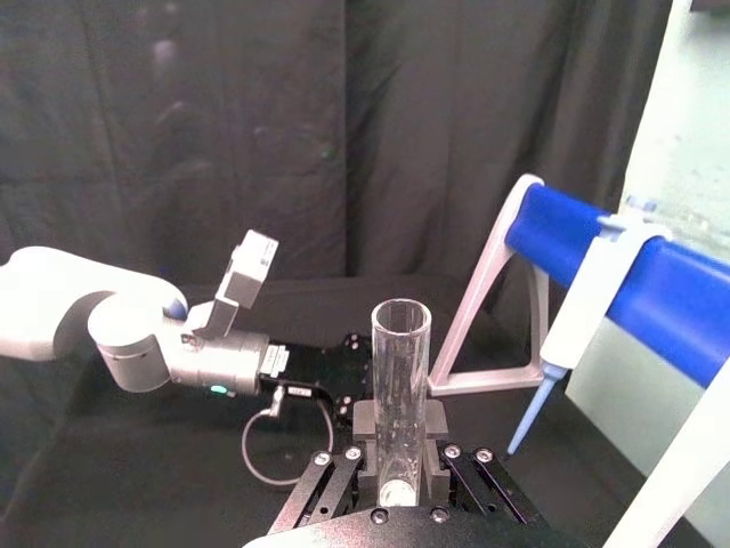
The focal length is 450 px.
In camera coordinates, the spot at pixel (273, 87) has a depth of 0.69 metres.
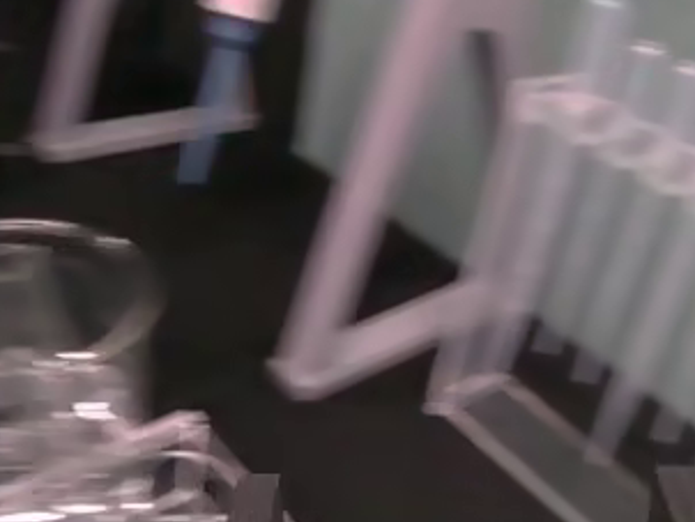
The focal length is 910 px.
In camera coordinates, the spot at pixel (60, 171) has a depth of 0.63 metres.
